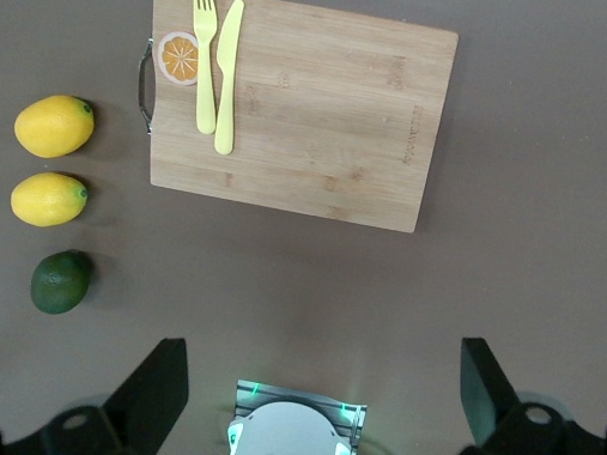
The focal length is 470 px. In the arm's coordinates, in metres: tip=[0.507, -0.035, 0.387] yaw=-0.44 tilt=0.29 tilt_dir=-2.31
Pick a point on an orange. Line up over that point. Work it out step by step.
Orange: pixel (178, 48)
Where the gripper would land: (373, 107)
Error right in the picture ≈ -0.213 m
Error up in the picture ≈ 0.067 m
Picture right, in the arm's axes = (cos(yaw), sin(yaw)) = (cos(-0.44), sin(-0.44)) = (0.905, -0.426)
Picture up, in the arm's axes = (-sin(yaw), cos(yaw)) = (0.426, 0.905)
Move = error right × picture right + error up × picture up = -0.213 × (0.905, -0.426) + 0.067 × (0.426, 0.905) = (-0.164, 0.151) m
Target = tip + move = (0.507, -0.035) + (-0.164, 0.151) = (0.343, 0.116) m
Length of the move = √((-0.164)² + 0.151²) = 0.223 m
Lined up to begin with (within 0.02 m)? 0.223 ≥ 0.02, so no
